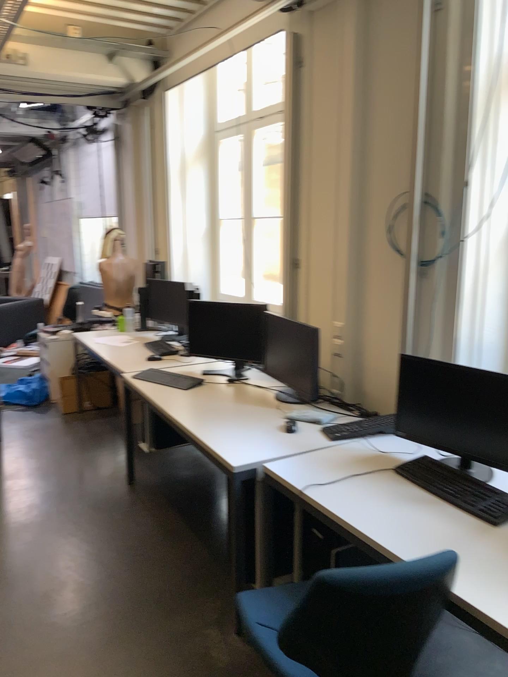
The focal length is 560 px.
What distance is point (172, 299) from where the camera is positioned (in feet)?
15.1

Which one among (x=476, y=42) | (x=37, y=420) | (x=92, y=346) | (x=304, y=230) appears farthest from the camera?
(x=37, y=420)

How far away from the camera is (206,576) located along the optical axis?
2.65 metres

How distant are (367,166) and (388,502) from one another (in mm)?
1688

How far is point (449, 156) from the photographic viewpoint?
2.42 metres

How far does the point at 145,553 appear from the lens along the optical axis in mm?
2852

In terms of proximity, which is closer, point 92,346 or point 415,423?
point 415,423

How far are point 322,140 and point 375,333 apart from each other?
1.11 metres

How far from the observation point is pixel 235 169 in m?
4.85

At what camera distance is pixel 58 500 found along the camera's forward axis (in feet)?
11.2

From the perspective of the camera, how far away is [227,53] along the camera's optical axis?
3.99 metres

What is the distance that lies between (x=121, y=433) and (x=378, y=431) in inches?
102

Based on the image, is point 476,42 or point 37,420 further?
point 37,420

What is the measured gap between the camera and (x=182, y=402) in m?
2.95

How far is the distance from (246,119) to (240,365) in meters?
2.31

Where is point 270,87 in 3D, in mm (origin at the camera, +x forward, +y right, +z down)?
(4344, 131, -1880)

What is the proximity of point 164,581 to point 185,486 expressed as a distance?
3.19 feet

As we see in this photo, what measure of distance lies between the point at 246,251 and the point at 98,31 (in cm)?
241

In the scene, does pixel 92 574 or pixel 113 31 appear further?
pixel 113 31

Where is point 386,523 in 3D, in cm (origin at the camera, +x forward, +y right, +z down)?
(173, 41, 59)

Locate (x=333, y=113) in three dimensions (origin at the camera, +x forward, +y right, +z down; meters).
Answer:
(2.99, 0.43, -1.15)

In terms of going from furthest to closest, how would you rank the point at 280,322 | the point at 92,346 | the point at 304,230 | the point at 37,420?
1. the point at 37,420
2. the point at 92,346
3. the point at 304,230
4. the point at 280,322

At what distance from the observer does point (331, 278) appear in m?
3.15
